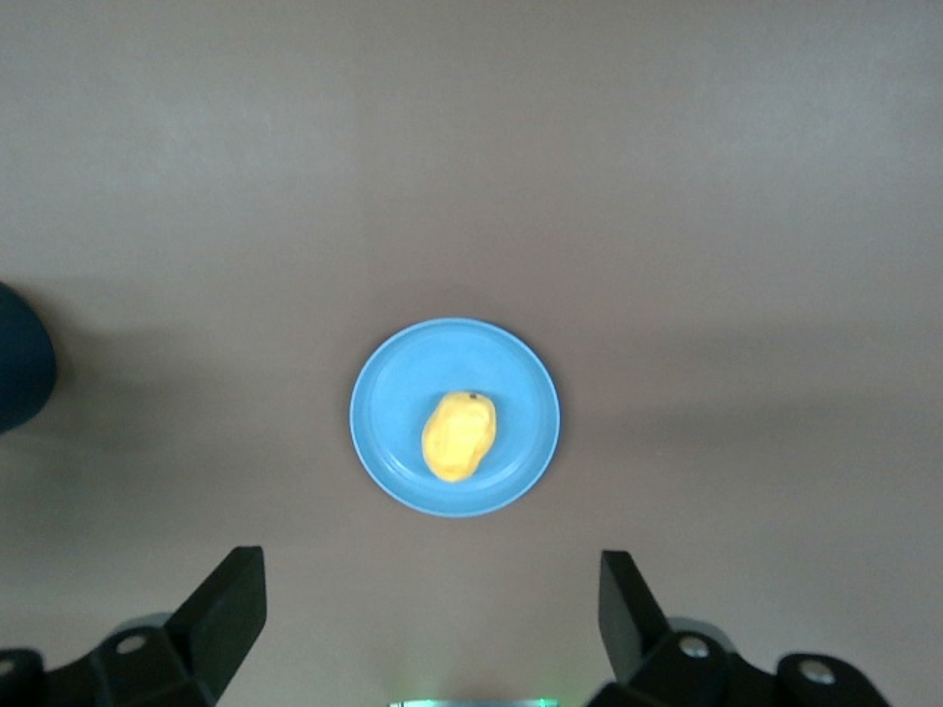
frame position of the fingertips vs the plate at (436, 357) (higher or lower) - lower
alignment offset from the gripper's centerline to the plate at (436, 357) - 0.022 m left, 0.015 m up
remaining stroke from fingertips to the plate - 0.381 m
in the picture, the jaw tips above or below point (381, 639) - above
